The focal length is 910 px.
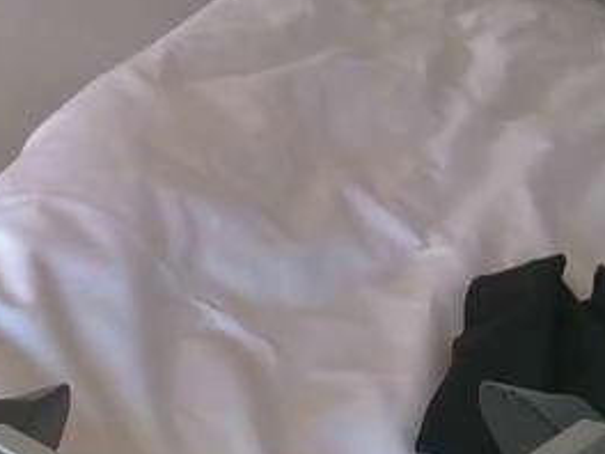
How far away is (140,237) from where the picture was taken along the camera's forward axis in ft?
1.48

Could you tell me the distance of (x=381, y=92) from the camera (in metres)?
0.82

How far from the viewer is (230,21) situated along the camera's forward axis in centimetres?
83.8

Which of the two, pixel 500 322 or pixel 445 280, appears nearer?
pixel 500 322

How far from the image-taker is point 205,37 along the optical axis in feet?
2.51

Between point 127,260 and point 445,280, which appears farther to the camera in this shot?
point 445,280

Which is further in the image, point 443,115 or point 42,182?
point 443,115

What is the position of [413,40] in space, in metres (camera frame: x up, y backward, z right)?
(0.209, -1.016, 0.123)

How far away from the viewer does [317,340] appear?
0.48 m

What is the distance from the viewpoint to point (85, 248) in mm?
427

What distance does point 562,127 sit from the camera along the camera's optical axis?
88.3 centimetres

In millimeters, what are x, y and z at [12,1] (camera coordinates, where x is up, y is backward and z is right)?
(341, -1320, -437)

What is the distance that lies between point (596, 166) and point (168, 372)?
0.53 metres

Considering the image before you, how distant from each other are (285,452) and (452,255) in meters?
0.23

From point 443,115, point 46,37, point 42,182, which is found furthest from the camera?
point 46,37

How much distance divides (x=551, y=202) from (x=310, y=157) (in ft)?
0.65

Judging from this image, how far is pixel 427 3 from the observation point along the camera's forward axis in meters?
1.27

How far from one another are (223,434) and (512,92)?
649 millimetres

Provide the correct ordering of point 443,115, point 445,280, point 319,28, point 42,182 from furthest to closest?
point 319,28
point 443,115
point 445,280
point 42,182

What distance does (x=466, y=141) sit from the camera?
0.79 metres

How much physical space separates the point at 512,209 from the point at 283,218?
21.0cm

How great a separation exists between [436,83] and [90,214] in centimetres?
53.1

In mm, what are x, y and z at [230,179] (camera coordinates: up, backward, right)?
(29, -544, -44)
